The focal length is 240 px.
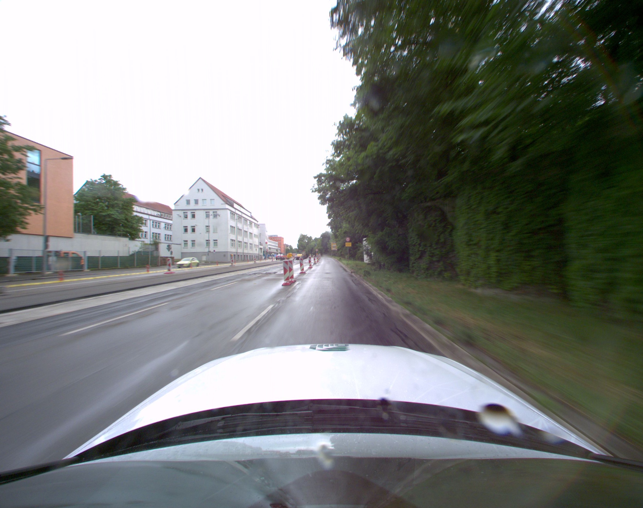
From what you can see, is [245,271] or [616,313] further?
[245,271]

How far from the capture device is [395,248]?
625 inches

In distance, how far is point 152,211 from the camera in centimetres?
7958

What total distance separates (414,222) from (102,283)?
56.2 ft

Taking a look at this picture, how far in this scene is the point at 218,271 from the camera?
21369 mm

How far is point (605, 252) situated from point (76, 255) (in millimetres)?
38341

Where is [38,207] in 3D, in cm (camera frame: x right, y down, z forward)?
(-2655, -412, 2222)

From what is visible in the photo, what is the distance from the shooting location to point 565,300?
6366 millimetres

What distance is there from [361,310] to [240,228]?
73.0 meters

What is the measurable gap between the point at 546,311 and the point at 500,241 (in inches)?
95.7

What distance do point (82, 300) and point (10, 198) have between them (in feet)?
74.4

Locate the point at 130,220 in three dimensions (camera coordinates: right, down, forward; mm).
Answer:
(-38691, -6316, 47605)

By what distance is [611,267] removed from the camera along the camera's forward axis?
4.33 m

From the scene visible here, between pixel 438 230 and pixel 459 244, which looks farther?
pixel 438 230

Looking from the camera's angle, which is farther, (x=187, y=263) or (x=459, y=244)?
(x=187, y=263)

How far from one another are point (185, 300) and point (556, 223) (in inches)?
458

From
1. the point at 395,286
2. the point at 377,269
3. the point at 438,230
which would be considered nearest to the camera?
the point at 395,286

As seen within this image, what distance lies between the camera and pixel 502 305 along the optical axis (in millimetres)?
6316

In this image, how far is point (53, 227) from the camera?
28.0 m

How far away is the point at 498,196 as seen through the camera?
745cm

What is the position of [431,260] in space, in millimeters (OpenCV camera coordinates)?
(5265, 388, 12015)

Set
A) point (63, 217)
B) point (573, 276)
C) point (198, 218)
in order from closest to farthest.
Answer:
point (573, 276) < point (63, 217) < point (198, 218)

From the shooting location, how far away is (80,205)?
142 feet
